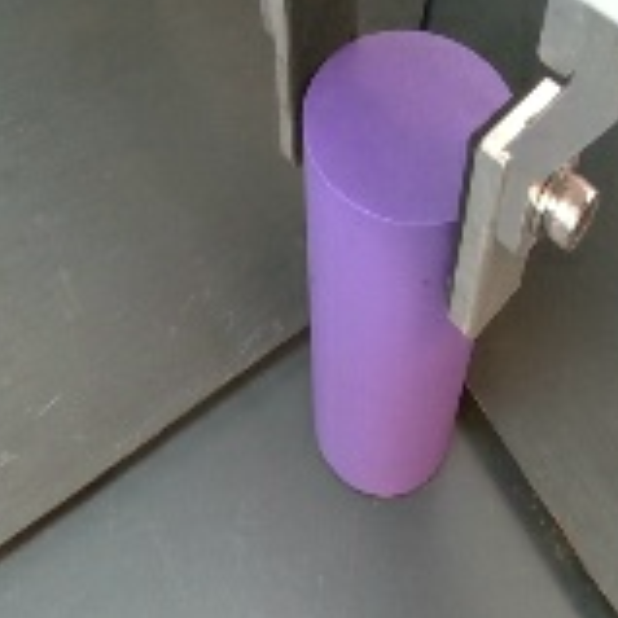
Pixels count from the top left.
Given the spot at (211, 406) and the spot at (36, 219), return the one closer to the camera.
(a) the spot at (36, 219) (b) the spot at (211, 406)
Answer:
(a) the spot at (36, 219)
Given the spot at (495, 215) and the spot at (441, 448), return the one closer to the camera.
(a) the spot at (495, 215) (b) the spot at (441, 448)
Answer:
(a) the spot at (495, 215)
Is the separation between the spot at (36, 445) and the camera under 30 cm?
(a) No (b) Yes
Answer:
(b) Yes
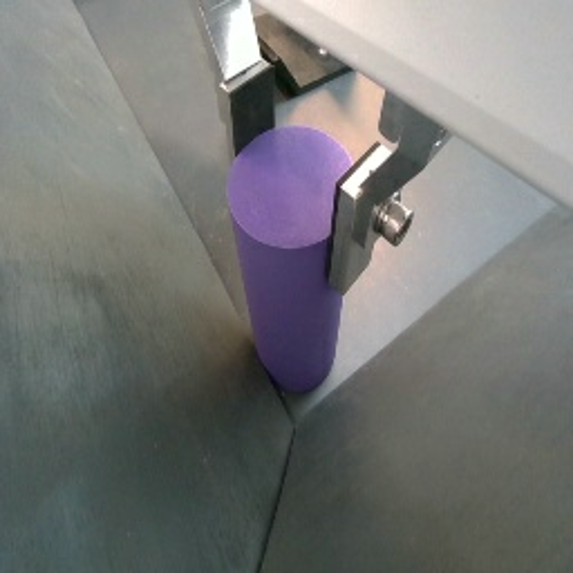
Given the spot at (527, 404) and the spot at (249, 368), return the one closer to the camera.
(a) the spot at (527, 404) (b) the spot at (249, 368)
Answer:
(a) the spot at (527, 404)
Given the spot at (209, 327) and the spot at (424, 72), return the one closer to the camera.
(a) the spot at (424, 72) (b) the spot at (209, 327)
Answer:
(a) the spot at (424, 72)
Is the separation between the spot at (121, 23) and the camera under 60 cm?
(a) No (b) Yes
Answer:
(b) Yes
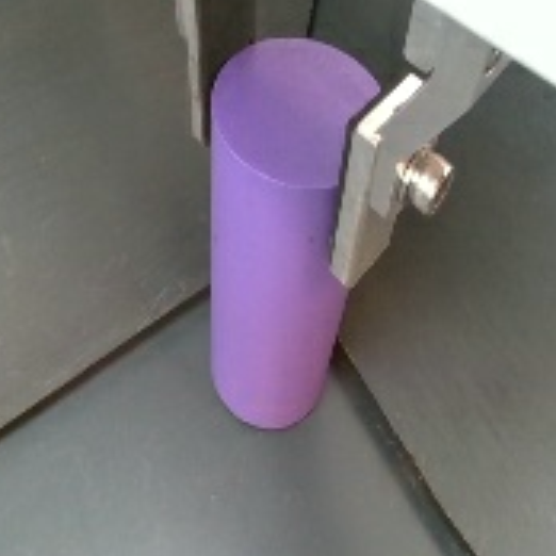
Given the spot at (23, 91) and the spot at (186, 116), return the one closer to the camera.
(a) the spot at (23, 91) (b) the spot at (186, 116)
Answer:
(a) the spot at (23, 91)
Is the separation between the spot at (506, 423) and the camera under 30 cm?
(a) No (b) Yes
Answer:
(b) Yes
